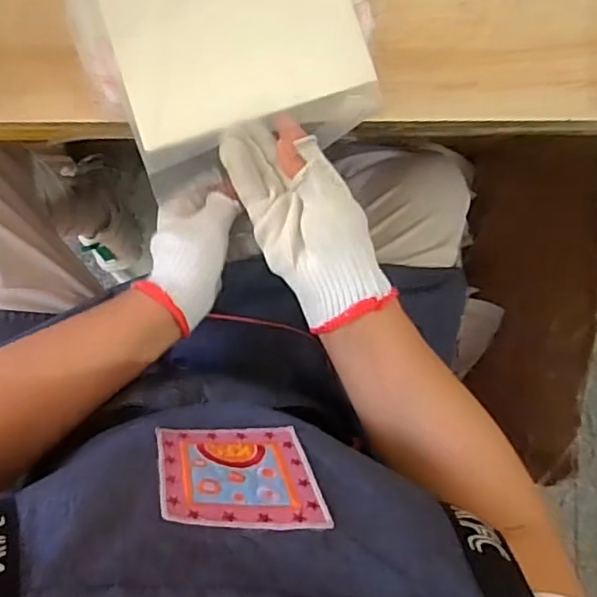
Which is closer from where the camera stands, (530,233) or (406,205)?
(406,205)

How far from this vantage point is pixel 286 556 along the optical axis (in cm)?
26.8

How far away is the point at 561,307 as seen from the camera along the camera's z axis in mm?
980

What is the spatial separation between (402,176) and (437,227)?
0.213ft

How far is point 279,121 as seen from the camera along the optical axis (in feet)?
1.525

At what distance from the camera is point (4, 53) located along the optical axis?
413 mm

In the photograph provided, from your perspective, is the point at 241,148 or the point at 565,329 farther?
the point at 565,329

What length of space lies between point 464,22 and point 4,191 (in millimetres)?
436

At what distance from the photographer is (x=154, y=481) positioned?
285 mm

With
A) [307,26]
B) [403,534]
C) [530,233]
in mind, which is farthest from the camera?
[530,233]

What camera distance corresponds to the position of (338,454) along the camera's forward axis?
1.145 ft

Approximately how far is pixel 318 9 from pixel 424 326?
288 millimetres

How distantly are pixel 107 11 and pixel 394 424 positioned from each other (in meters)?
0.371

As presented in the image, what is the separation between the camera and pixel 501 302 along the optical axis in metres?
1.134

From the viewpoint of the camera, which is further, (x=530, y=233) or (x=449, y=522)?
(x=530, y=233)

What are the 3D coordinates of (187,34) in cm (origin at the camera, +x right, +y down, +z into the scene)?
(-8.9, -20.8, 45.2)

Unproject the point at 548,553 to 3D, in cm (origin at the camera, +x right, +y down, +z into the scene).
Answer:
(14.9, 15.7, 40.8)

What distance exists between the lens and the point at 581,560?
1.481 metres

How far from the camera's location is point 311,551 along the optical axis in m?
0.274

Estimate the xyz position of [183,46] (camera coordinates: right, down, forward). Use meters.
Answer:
(-0.091, -0.197, 0.450)

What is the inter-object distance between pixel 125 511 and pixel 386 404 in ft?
0.723

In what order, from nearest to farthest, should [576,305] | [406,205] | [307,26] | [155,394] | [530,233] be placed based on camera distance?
1. [155,394]
2. [307,26]
3. [406,205]
4. [576,305]
5. [530,233]

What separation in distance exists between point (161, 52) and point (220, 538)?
35.5 cm
